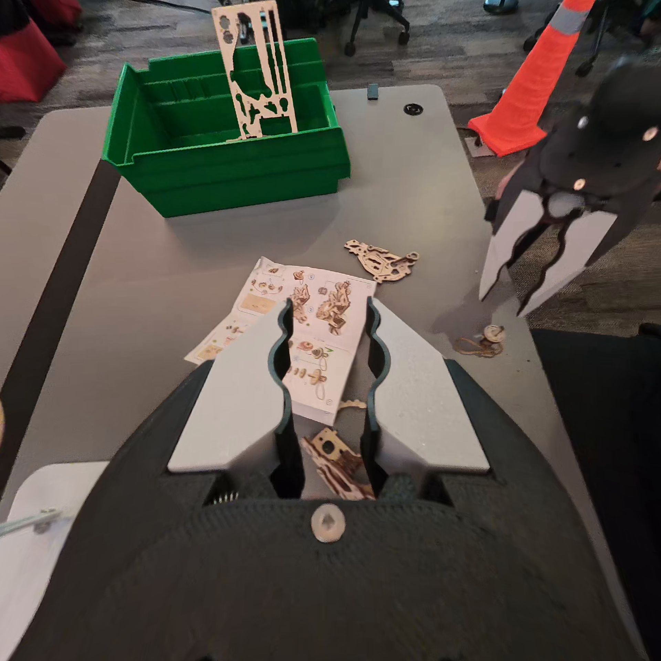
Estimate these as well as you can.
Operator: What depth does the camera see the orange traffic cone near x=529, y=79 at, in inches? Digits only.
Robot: 48.5
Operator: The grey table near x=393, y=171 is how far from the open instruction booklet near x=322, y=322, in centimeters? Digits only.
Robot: 28.7
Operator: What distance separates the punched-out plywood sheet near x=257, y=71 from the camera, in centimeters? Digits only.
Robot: 42.7
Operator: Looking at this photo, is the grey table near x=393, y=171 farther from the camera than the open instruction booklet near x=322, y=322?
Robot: yes
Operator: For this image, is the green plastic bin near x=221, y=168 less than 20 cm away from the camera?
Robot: no
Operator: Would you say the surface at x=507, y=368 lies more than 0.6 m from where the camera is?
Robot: no
